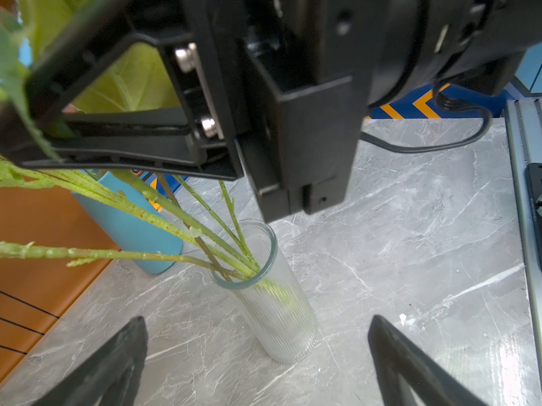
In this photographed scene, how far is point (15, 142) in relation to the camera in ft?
0.23

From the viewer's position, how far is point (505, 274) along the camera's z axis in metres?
0.32

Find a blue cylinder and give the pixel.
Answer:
(131, 228)

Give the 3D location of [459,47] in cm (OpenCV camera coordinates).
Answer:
(6.2, -4.8, 7.9)

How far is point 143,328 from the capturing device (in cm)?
8.9

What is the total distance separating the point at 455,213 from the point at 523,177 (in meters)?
0.13

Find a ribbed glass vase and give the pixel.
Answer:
(289,330)

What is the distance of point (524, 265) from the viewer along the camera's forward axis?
12.76 inches

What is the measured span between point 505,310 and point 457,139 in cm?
33.8

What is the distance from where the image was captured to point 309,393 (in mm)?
290

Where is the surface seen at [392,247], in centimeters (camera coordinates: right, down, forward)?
(19.6, 6.8, 38.3)

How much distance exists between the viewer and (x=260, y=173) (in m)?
0.07

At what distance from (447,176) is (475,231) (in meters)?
0.12

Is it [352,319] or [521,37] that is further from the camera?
[352,319]

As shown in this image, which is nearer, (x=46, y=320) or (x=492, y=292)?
(x=492, y=292)

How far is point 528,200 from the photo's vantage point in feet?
1.24

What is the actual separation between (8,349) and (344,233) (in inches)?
27.08

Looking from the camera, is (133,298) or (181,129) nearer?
(181,129)

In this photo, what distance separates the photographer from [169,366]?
1.147ft
